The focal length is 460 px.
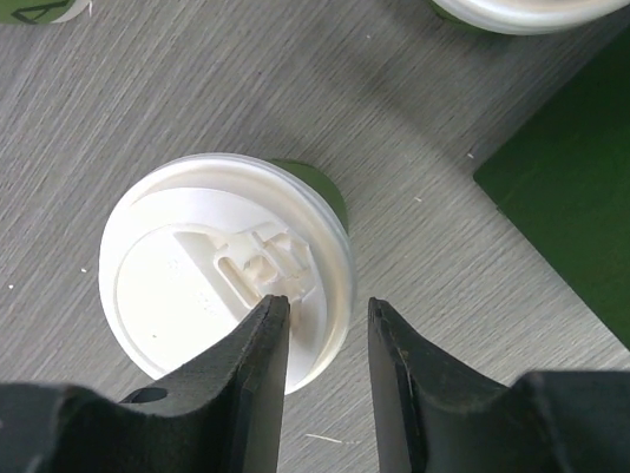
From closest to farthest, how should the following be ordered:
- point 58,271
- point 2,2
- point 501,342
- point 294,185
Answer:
1. point 294,185
2. point 2,2
3. point 501,342
4. point 58,271

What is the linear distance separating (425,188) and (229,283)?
134mm

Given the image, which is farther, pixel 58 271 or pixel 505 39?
pixel 58 271

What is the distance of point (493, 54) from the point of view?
22.1 cm

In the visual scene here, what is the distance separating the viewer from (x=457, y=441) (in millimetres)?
45

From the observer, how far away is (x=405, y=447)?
7.3 centimetres

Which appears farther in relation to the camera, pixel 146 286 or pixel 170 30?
pixel 170 30

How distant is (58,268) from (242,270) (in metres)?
0.204

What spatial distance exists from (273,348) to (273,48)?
17.9cm

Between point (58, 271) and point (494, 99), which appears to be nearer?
point (494, 99)

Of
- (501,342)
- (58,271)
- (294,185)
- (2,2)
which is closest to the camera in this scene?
(294,185)

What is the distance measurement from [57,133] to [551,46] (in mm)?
268

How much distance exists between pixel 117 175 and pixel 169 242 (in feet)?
0.493

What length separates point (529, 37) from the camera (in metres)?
0.216

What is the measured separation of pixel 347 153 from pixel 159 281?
13.1 cm

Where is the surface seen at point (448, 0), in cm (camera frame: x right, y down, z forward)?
(3.5, -6.1, 11.9)

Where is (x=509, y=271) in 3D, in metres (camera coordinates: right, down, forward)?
(0.107, 0.020, 0.249)

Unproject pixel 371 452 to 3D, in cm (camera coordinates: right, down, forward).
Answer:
(3.7, 14.2, 29.8)

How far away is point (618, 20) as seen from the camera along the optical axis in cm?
20.8

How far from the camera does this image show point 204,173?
0.143m

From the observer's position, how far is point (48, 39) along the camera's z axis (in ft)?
0.845

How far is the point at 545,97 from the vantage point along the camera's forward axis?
0.222 m

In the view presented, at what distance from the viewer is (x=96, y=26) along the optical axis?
25.1 cm
